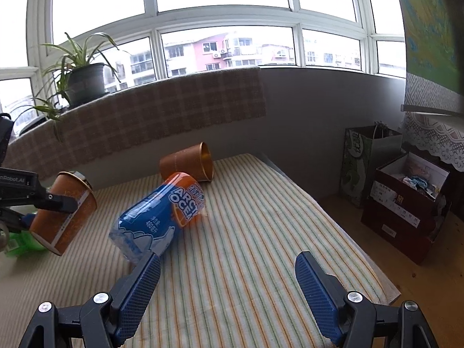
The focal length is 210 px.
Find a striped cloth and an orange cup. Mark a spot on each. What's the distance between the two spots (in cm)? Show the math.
Striped cloth: at (229, 334), depth ≈ 15.5 cm
Orange cup: at (194, 161), depth ≈ 34.4 cm
Difference across the image ≈ 18.3 cm
Depth difference = 34.4 − 15.5 = 18.9 cm
Distance = √(difference across the image² + depth difference²) = √(18.3² + 18.9²) = 26.3 cm
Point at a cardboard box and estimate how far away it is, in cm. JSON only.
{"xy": [405, 216], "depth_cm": 39.7}
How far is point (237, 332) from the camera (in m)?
0.155
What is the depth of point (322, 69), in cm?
46.1
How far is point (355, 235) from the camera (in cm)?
52.9
